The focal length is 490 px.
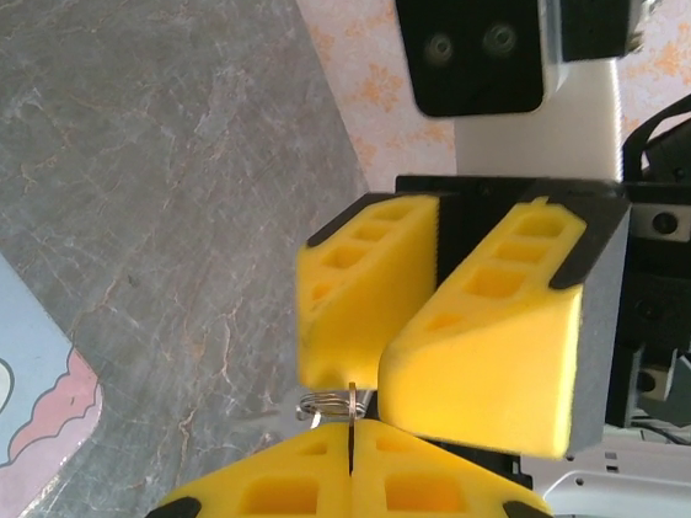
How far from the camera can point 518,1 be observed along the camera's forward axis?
0.121 meters

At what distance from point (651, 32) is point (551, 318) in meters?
0.539

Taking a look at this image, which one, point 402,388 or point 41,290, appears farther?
point 41,290

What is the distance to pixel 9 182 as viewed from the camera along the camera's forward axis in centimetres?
22.2

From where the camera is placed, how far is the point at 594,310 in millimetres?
92

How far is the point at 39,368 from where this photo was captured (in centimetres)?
14.8

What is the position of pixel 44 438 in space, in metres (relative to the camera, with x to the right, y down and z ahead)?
(-0.093, 0.055, 0.146)

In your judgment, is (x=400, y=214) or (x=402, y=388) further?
(x=400, y=214)

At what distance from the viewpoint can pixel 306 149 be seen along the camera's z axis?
1.555ft

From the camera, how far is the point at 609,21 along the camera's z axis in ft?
0.374

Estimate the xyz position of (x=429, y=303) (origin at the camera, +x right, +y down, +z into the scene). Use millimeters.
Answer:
(16, 8, 91)

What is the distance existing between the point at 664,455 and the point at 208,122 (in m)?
0.422

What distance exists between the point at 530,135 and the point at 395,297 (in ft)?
0.197

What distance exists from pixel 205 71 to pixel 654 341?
1.109ft

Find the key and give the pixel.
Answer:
(352,401)

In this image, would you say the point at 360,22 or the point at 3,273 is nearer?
the point at 3,273

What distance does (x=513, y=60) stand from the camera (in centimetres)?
12.7

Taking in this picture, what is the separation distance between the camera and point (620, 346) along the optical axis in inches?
5.19
